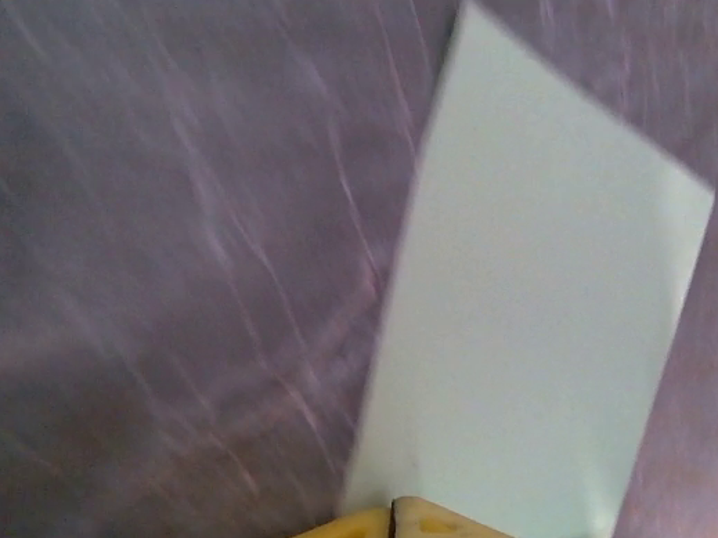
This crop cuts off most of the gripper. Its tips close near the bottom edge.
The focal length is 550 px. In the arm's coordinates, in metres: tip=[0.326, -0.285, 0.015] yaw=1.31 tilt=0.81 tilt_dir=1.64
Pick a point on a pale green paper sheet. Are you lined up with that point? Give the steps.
Pale green paper sheet: pixel (551, 242)
Where the gripper would land, going straight down: (382, 521)
Offset right in the image ≈ 0.050 m
Offset up in the image ≈ 0.046 m
Image right, in the arm's axes = (cos(yaw), sin(yaw)) = (cos(1.31), sin(1.31)) = (0.258, 0.966)
Image up, in the arm's axes = (-sin(yaw), cos(yaw)) = (-0.966, 0.258)
Move = offset right × image right + offset up × image up = 0.050 × (0.258, 0.966) + 0.046 × (-0.966, 0.258) = (-0.032, 0.060) m
New position = tip + move = (0.326, -0.285) + (-0.032, 0.060) = (0.294, -0.225) m
Distance to move = √((-0.032)² + 0.060²) = 0.068 m
Lined up (within 0.02 m)? 0.068 ≥ 0.02, so no
